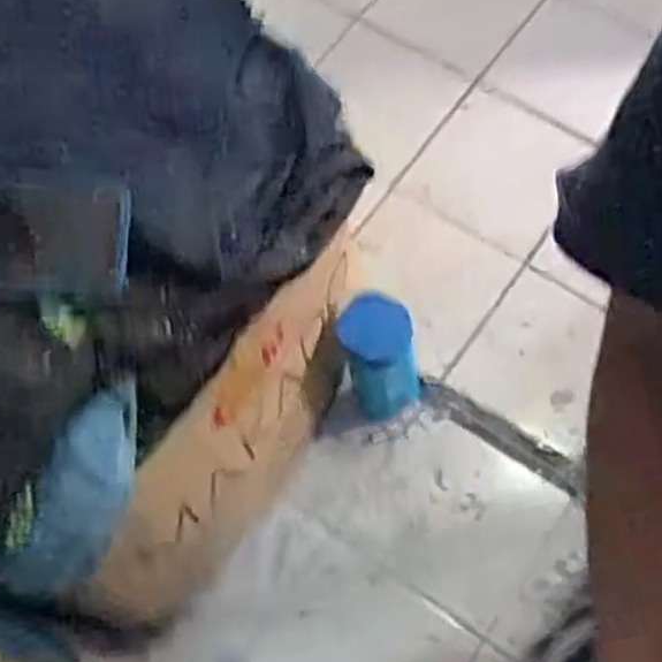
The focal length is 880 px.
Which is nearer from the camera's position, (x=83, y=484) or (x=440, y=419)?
(x=83, y=484)

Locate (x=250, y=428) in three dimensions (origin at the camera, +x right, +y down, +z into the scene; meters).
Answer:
(-0.072, 0.088, 0.789)

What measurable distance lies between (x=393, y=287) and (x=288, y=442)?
0.27 metres

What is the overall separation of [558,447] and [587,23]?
65.2cm

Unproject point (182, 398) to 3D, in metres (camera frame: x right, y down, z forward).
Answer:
(-0.110, 0.051, 0.659)

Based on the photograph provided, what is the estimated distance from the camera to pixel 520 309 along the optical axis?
106.7 cm

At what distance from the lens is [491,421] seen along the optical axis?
39.07 inches

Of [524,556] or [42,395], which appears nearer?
[42,395]

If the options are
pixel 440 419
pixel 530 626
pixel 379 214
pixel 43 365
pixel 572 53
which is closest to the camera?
pixel 43 365

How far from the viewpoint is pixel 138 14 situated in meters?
0.58

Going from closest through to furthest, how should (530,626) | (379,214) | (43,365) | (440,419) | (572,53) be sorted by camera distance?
(43,365), (530,626), (440,419), (379,214), (572,53)

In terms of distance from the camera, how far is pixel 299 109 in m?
0.65

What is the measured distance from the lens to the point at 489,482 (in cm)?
96.3

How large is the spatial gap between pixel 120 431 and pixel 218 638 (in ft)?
1.30

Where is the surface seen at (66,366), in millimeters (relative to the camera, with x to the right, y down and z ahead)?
(-167, 23, 562)

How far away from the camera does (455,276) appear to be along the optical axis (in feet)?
3.55

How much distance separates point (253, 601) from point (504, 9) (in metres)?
0.87

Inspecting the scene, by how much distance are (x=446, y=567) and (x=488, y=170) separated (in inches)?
20.62

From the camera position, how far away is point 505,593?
0.91 meters

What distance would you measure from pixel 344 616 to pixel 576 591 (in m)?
0.24

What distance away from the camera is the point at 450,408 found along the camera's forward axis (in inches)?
39.38

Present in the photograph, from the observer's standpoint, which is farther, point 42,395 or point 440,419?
point 440,419

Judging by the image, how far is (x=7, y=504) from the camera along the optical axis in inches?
21.86
